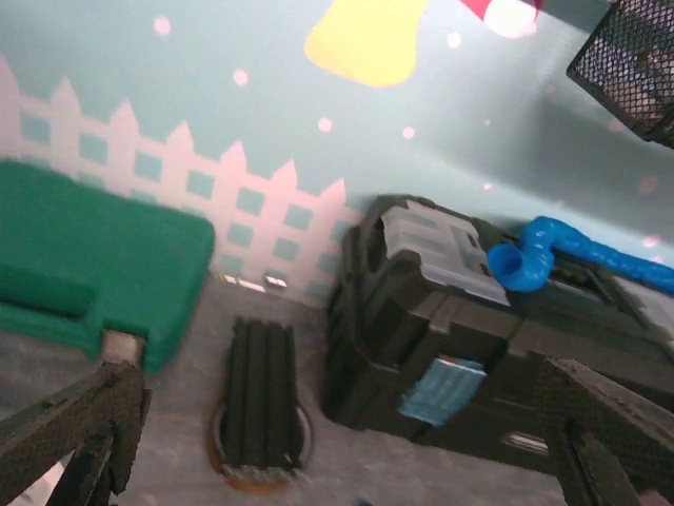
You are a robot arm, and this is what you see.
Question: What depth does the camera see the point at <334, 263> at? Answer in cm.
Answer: The depth of the point at <334, 263> is 54.3 cm.

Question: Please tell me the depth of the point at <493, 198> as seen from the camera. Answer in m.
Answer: From where the picture was taken, the point at <493, 198> is about 0.485 m away.

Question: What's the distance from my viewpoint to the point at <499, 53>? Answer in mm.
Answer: The distance between the lens and the point at <499, 53> is 393 mm.

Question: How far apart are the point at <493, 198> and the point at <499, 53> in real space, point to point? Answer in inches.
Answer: Going straight from the point at <493, 198> to the point at <499, 53> covers 6.3 in.

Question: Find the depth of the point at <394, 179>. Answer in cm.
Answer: The distance from the camera to the point at <394, 179> is 47.3 cm.

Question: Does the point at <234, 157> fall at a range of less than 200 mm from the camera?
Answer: No.

